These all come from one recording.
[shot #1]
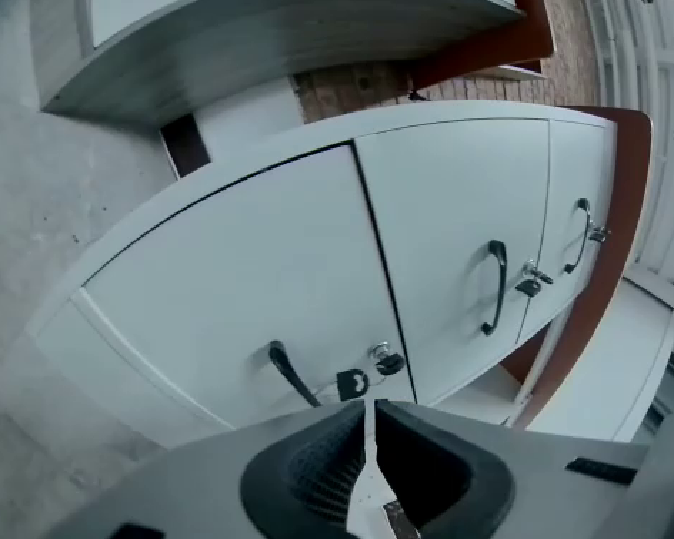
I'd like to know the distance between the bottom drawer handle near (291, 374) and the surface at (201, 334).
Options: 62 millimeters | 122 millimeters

62 millimeters

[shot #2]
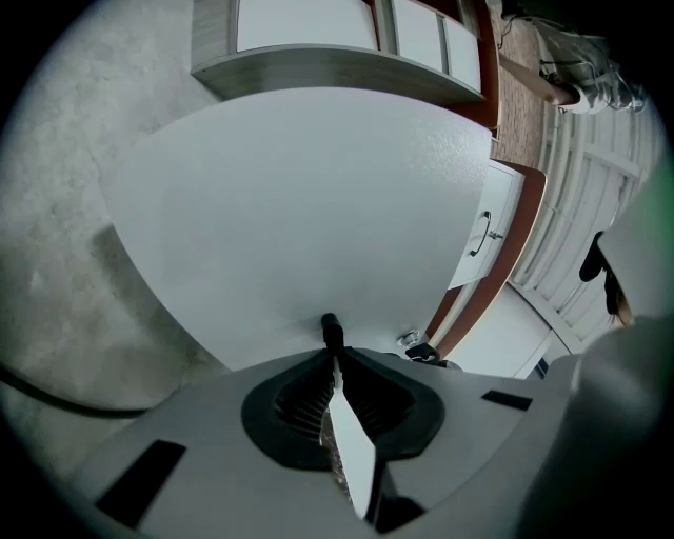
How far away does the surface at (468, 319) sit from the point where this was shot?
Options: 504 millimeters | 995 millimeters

504 millimeters

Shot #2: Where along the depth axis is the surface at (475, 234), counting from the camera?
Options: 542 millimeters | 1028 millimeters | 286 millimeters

286 millimeters

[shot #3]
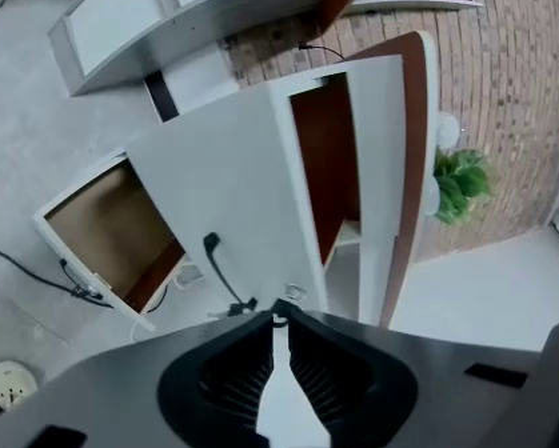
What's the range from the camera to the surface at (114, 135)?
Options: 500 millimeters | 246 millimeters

500 millimeters

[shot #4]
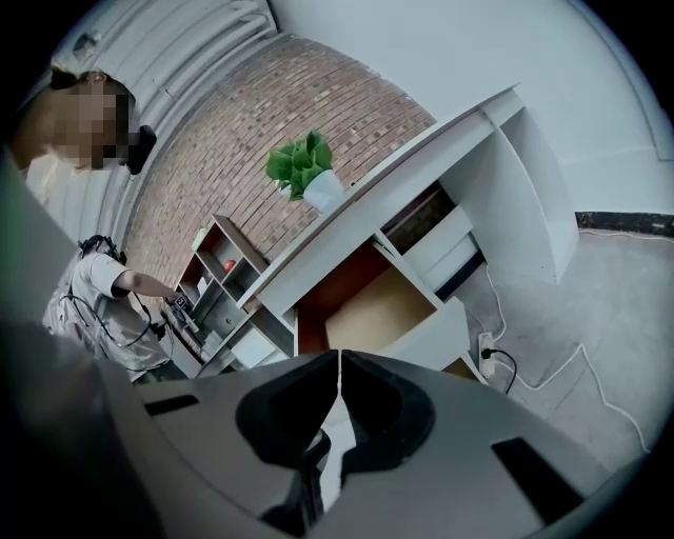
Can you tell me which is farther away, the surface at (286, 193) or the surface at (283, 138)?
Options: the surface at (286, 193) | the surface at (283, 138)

the surface at (283, 138)

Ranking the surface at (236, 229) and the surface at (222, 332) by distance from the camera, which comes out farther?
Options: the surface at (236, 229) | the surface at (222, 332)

the surface at (222, 332)

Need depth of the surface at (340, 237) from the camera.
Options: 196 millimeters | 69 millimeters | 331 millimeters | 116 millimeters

331 millimeters

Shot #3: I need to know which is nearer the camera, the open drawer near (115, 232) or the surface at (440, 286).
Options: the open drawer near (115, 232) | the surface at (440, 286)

the open drawer near (115, 232)

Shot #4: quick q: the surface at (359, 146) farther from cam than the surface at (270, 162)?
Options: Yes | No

Yes

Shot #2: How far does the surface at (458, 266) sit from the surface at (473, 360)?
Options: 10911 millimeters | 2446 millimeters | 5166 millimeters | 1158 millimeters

1158 millimeters

